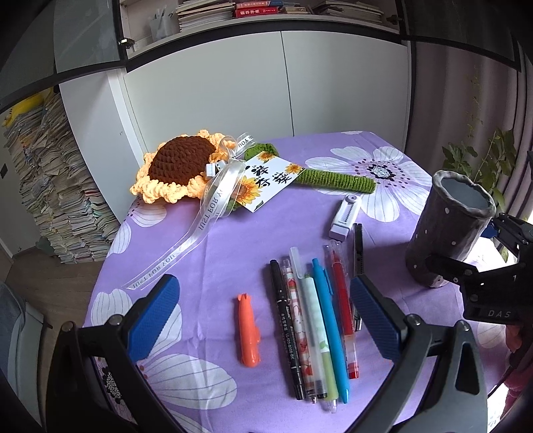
Compared with the crocheted sunflower, which side edge of the frame is the white correction tape closer to, right or left? right
To set a block down between the crocheted sunflower and the white correction tape in the image, which side of the crocheted sunflower should it go on, right or left? right
